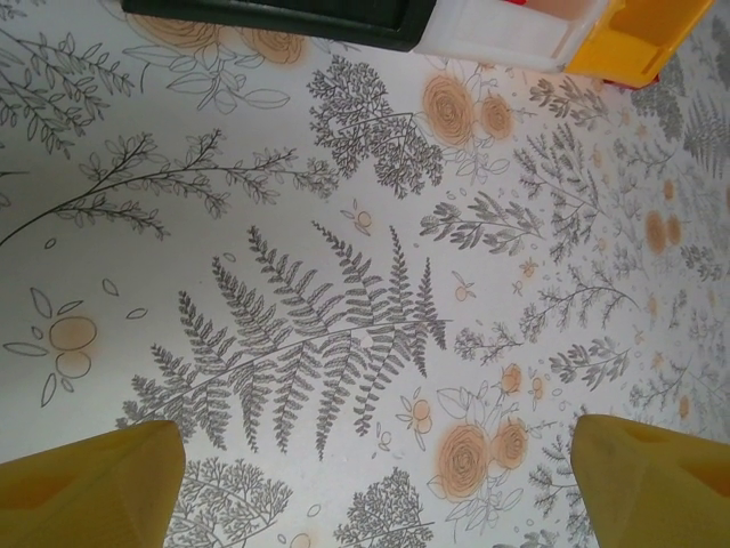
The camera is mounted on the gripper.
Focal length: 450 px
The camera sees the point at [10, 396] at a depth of 134 mm.
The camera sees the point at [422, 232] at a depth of 234 mm.
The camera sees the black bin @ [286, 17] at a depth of 161 mm.
